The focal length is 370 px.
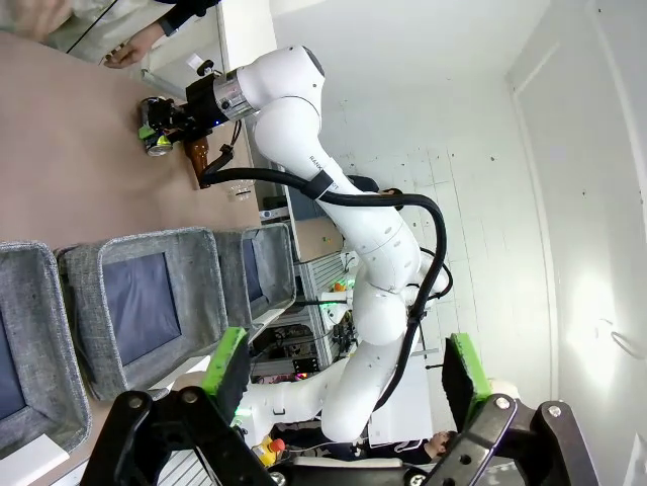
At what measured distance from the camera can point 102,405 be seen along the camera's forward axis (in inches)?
16.65

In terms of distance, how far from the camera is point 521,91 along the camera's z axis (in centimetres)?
279.7

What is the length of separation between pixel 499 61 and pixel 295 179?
311.3 cm

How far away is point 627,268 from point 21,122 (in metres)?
2.74

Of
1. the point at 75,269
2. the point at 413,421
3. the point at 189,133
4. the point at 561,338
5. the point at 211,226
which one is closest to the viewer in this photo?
the point at 75,269

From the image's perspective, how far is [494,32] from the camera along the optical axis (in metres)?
2.25

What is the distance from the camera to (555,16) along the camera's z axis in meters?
1.81

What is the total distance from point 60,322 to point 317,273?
182.5 cm

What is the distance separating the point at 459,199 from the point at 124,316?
10.721 ft

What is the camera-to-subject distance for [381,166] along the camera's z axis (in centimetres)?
351.4

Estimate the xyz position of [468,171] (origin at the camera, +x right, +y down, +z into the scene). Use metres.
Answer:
(1.382, -0.729, 3.257)

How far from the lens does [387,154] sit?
348.4cm

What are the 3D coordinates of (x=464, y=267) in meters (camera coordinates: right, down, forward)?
(1.346, 0.185, 3.322)

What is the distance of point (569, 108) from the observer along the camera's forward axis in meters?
2.08

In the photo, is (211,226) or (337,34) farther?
(337,34)

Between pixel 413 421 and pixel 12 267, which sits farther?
pixel 413 421

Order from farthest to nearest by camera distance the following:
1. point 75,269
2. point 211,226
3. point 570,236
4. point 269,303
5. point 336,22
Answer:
1. point 570,236
2. point 336,22
3. point 269,303
4. point 211,226
5. point 75,269

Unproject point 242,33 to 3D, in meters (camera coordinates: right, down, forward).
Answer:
(-0.308, -0.812, 1.206)

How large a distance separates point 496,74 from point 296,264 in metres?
2.70

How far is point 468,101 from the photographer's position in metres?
3.19

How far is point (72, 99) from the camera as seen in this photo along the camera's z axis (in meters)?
0.45

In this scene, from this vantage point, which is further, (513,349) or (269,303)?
(513,349)

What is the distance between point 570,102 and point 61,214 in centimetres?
284.1
